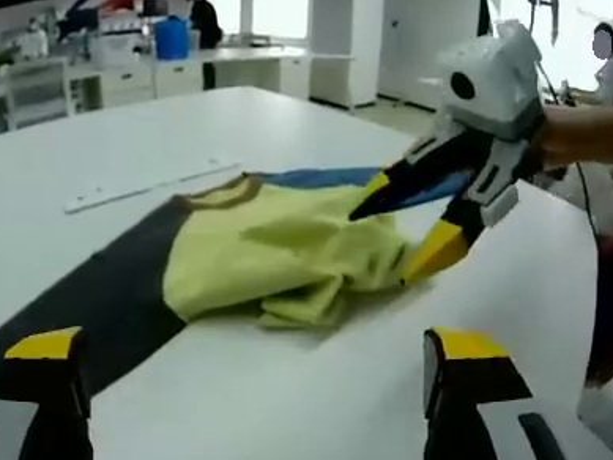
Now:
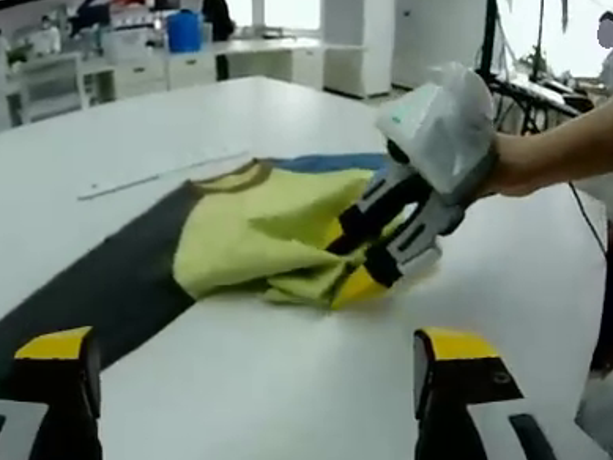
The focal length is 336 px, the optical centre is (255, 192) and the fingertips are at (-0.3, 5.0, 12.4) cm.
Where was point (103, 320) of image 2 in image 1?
[92, 340]
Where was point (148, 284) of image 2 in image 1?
[138, 305]
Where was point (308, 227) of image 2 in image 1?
[301, 244]
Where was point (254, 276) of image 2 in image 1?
[247, 297]
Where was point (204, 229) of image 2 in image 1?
[194, 246]
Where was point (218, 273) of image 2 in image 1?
[209, 294]
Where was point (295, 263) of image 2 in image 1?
[289, 282]
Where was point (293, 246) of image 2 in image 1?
[287, 264]
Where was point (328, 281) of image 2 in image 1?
[324, 301]
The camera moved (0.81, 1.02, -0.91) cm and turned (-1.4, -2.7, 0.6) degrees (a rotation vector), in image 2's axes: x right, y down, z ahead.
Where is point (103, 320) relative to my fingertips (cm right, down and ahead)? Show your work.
In image 1: (92, 340)
Lens distortion: too large to triangulate
Depth ≈ 25.1 cm
Right of the camera ≈ -13.0 cm
Down from the camera ≈ 11.0 cm
Offset = (right, down, depth) − fingertips = (-13.0, 11.0, 25.1) − (-0.3, 5.0, 12.4) = (-12.7, 6.0, 12.7) cm
If I closed now, would that point be between the fingertips? no
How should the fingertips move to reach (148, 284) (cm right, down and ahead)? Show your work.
In image 1: (138, 305)
Lens distortion: too large to triangulate
Depth ≈ 29.2 cm
Right of the camera ≈ -9.8 cm
Down from the camera ≈ 8.5 cm
Offset = (right, down, depth) − fingertips = (-9.8, 8.5, 29.2) − (-0.3, 5.0, 12.4) = (-9.5, 3.5, 16.8) cm
If I closed now, would that point be between the fingertips? no
